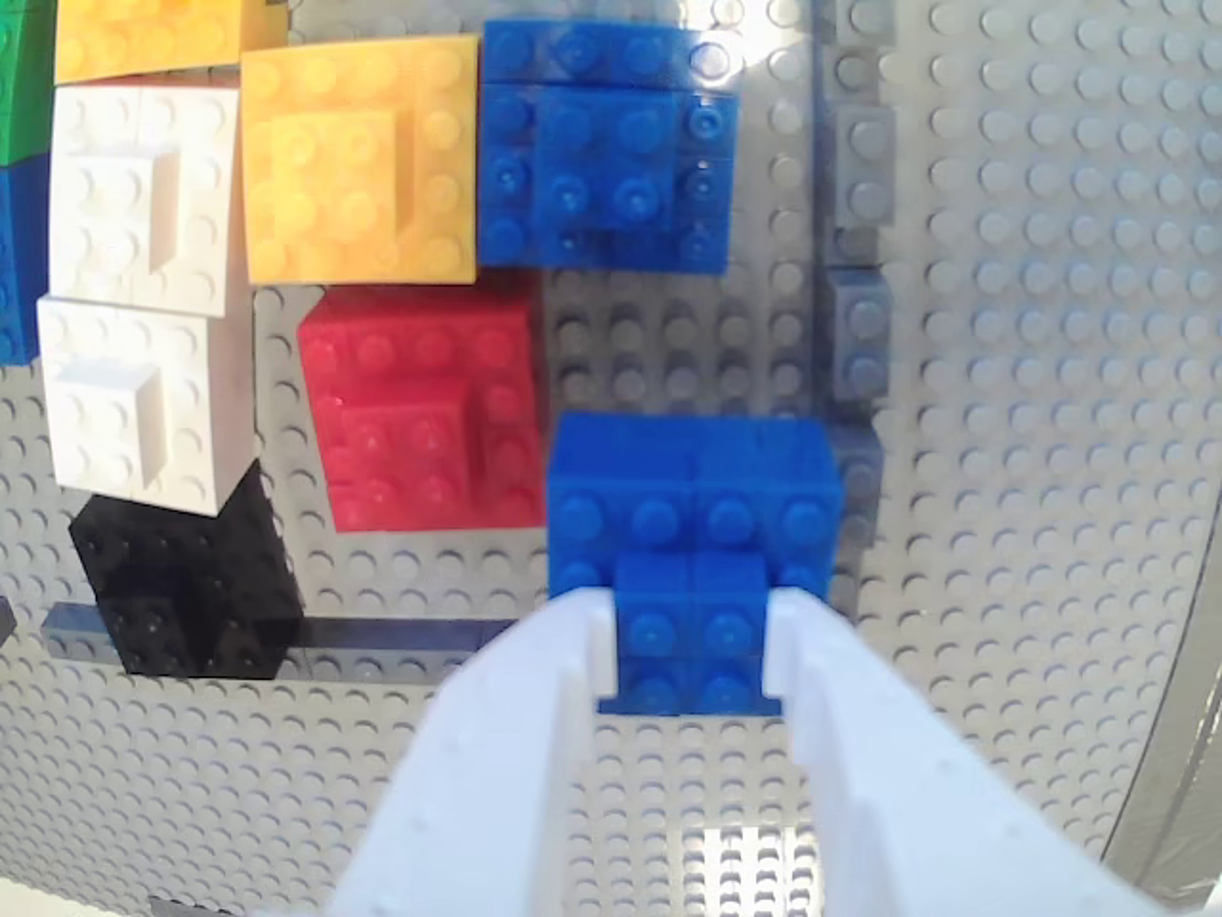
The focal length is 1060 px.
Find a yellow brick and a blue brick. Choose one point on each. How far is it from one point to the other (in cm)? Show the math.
Yellow brick: pixel (359, 157), depth ≈ 11.2 cm
Blue brick: pixel (684, 497), depth ≈ 11.9 cm
Gap in the image plane ≈ 5.4 cm
Depth gap = 11.9 - 11.2 = 0.7 cm
Straight-line distance = √(gap in the image plane² + depth gap²) = √(5.4² + 0.7²) = 5.4 cm
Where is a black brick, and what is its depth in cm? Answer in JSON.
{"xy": [182, 562], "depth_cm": 14.7}
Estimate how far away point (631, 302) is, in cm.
15.7
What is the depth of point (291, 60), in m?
0.116
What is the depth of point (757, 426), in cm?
13.4
